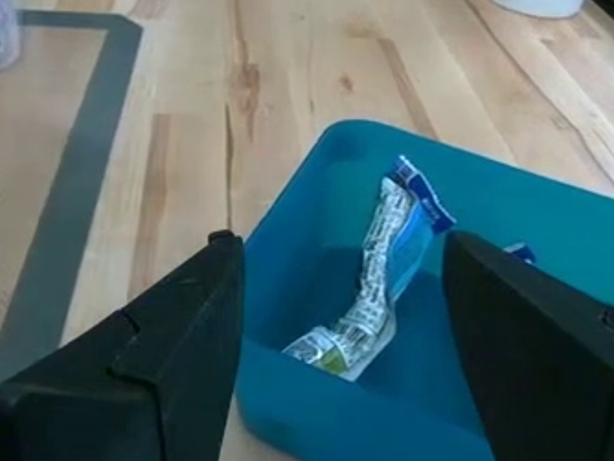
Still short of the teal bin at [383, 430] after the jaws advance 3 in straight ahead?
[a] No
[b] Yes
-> a
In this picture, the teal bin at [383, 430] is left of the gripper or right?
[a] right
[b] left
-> a
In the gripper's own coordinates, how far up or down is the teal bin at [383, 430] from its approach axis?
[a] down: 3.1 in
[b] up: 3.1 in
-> a
